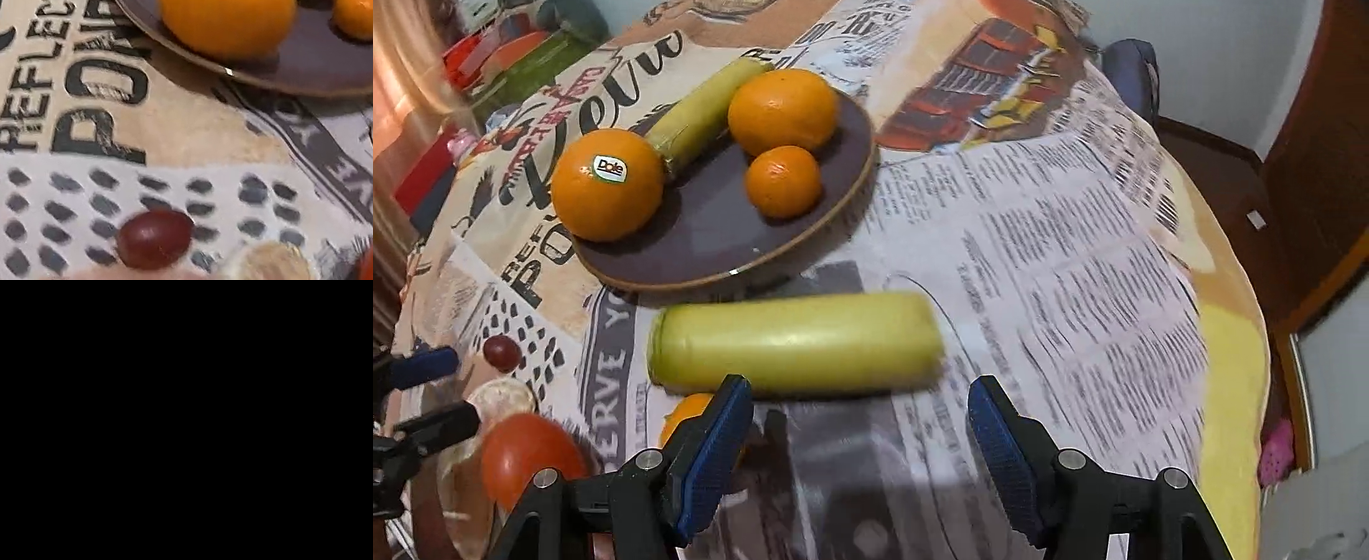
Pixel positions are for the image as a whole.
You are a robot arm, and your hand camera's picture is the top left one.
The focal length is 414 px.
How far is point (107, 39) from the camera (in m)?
0.207
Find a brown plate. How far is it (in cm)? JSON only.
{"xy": [335, 68], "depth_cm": 22.2}
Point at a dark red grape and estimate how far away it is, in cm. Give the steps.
Pixel: (153, 239)
Endpoints: (119, 257), (192, 220)
Span in pixels = sqrt((192 - 119)^2 + (257 - 220)^2) = 82 px
Physical span: about 2.9 cm
Distance from the camera = focal length * physical span / span in pixels = 414 * 2.9 / 82 = 14.6 cm
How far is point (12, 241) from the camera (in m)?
0.141
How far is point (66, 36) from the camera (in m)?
0.204
